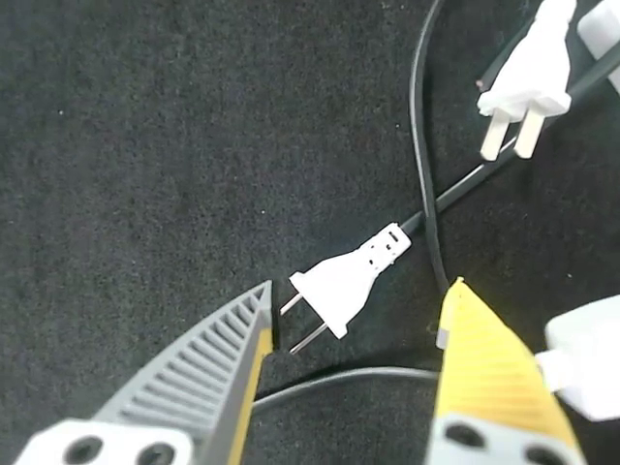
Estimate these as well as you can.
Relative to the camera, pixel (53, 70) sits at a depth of 14.6 centimeters.
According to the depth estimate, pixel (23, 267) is 15.2 centimeters from the camera.
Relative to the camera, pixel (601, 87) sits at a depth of 13.9 centimeters.
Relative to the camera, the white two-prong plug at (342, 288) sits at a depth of 13.6 centimeters.
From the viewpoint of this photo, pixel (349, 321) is 14.8 centimeters away.
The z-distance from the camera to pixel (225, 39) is 14.3 centimeters.
